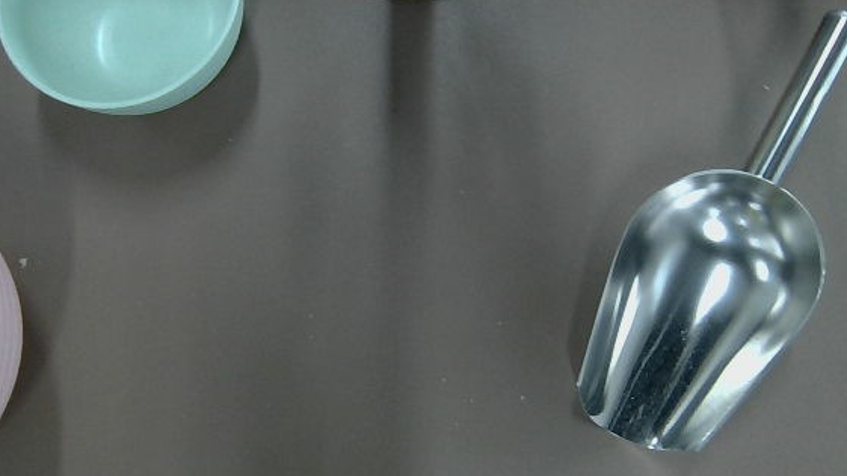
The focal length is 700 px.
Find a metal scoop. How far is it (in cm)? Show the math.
Location: (713, 286)
Opposite edges: (679, 181), (819, 294)
Span in the image = sqrt((819 - 679)^2 + (294 - 181)^2) = 180 px
True span: about 8.5 cm
Distance = focal length * true span / span in the image = 700 * 8.5 / 180 = 33.1 cm
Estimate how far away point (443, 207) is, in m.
0.398
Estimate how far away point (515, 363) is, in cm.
38.2
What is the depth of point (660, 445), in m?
0.355
